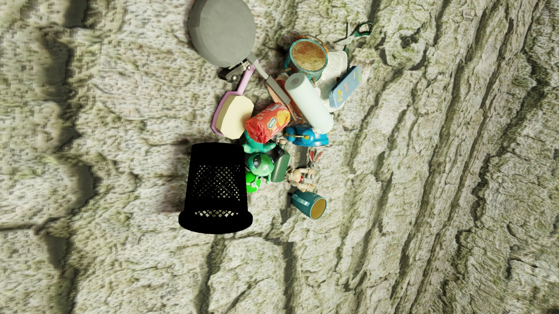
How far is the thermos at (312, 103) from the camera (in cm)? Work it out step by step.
Opposite edges: (290, 75), (329, 131)
True size across the line of sight ≈ 19.3 cm
Size in the image = sqrt((329 - 290)^2 + (131 - 75)^2) = 68 px
Focal length ≈ 400 px
Distance from the camera = focal length * true size / size in the image = 400 * 19.3 / 68 = 113.5 cm
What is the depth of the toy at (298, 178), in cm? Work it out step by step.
Opposite edges: (286, 173), (314, 173)
True size across the line of sight ≈ 9.5 cm
Size in the image = 314 - 286 = 28 px
Distance from the camera = focal length * true size / size in the image = 400 * 9.5 / 28 = 135.7 cm
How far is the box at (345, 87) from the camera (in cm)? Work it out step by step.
Opposite edges: (360, 68), (329, 105)
True size across the line of sight ≈ 15.1 cm
Size in the image = sqrt((360 - 329)^2 + (105 - 68)^2) = 48 px
Distance from the camera = focal length * true size / size in the image = 400 * 15.1 / 48 = 125.8 cm
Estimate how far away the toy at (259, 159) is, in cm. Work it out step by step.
Opposite edges: (245, 130), (256, 189)
True size across the line of sight ≈ 17.0 cm
Size in the image = sqrt((256 - 245)^2 + (189 - 130)^2) = 60 px
Distance from the camera = focal length * true size / size in the image = 400 * 17.0 / 60 = 113.3 cm
